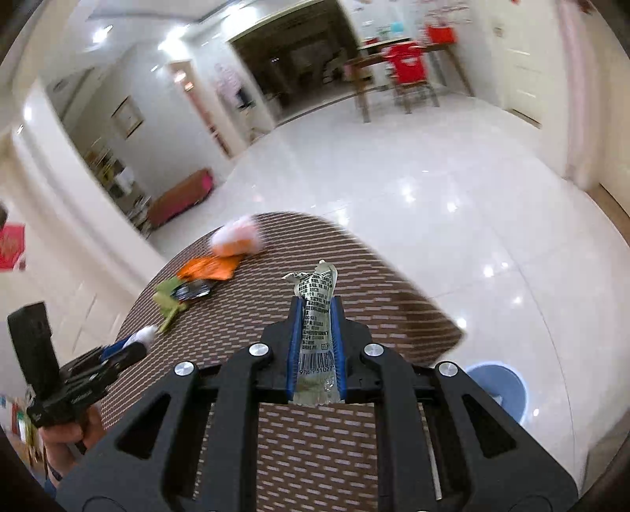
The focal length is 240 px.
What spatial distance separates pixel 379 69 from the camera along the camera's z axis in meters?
3.173

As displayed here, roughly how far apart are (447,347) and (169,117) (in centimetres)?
351.0

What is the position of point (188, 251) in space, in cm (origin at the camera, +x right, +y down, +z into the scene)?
(-27.2, 1.6, 47.0)

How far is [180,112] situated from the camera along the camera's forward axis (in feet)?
8.074

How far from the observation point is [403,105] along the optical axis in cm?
256.3

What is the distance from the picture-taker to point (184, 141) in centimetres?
270.8

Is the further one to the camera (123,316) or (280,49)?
(280,49)

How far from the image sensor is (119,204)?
2932 millimetres

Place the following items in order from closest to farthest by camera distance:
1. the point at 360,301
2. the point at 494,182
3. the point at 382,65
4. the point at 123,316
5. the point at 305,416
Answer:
the point at 305,416, the point at 360,301, the point at 494,182, the point at 123,316, the point at 382,65

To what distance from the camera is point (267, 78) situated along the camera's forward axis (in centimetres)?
415.7

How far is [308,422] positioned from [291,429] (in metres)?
0.017

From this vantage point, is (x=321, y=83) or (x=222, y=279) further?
(x=321, y=83)

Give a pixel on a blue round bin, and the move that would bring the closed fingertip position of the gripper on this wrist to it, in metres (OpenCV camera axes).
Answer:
[499,387], offset (0.536, 0.385, 0.333)

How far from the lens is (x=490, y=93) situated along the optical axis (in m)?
1.732

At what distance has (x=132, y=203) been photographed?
300.3cm

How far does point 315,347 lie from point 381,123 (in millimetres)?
2782

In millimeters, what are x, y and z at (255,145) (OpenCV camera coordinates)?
(-1021, -1678, 3835)

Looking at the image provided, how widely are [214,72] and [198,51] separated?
58.1 centimetres

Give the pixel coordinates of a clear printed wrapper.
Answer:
(315, 316)
